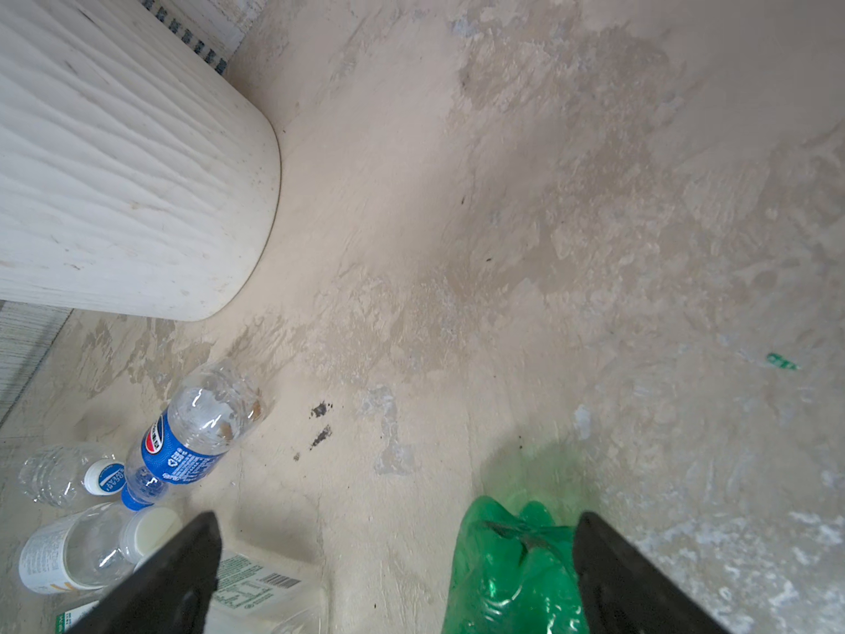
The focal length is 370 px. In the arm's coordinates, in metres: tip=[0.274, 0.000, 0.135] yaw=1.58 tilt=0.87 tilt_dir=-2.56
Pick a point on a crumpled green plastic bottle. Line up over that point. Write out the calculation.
Crumpled green plastic bottle: at (510, 580)
Going straight down, the gripper lands at: (527, 484)
Offset right in the image ≈ 0.003 m
Offset up in the image ≈ -0.029 m
Image right, in the arm's axes = (cos(yaw), sin(yaw)) = (cos(1.58), sin(1.58)) = (-0.009, 1.000)
Image up, in the arm's axes = (-sin(yaw), cos(yaw)) = (-1.000, -0.009)
Move = offset right × image right + offset up × image up = 0.003 × (-0.009, 1.000) + (-0.029) × (-1.000, -0.009) = (0.029, 0.003) m
Target = tip + move = (0.274, 0.000) + (0.029, 0.003) = (0.303, 0.003) m
Distance to move = √(0.029² + 0.003²) = 0.029 m
Already lined up (within 0.02 m)? 0.029 ≥ 0.02, so no
